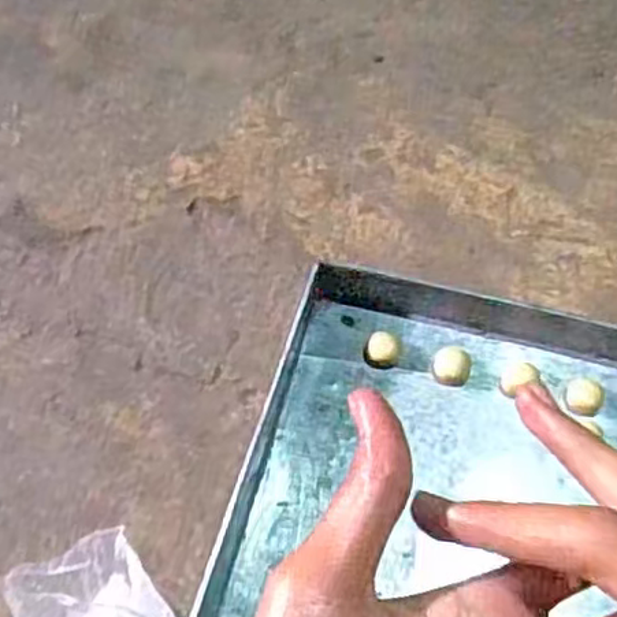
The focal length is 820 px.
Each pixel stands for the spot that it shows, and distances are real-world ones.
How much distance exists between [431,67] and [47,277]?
42.5cm

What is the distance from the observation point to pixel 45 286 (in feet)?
2.359

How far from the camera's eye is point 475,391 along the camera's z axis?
0.671 m

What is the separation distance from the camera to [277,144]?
30.91 inches

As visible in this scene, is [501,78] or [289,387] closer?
[289,387]

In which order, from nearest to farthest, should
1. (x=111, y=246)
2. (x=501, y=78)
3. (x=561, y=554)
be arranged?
(x=561, y=554) → (x=111, y=246) → (x=501, y=78)

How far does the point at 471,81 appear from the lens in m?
0.814

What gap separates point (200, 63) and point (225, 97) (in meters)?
0.052

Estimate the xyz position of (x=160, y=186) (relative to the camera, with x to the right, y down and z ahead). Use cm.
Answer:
(-13.6, -11.3, 76.4)

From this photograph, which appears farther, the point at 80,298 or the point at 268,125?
the point at 268,125

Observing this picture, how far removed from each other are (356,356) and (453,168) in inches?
8.49

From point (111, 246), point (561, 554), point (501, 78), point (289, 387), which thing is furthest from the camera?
point (501, 78)

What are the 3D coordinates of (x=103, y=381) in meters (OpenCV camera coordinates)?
(-0.167, 0.059, 0.681)

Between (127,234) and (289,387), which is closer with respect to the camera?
(289,387)

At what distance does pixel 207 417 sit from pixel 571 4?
58.4 centimetres

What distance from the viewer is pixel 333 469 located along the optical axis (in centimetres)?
64.5

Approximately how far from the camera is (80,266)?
2.390ft

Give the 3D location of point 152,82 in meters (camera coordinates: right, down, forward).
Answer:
(-0.155, -0.224, 0.816)

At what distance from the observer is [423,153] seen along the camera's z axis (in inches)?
30.66

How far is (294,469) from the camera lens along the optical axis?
643mm

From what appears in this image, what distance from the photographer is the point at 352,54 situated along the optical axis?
0.832 meters

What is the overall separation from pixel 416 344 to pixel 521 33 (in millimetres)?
379

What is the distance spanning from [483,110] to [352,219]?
18.3 cm
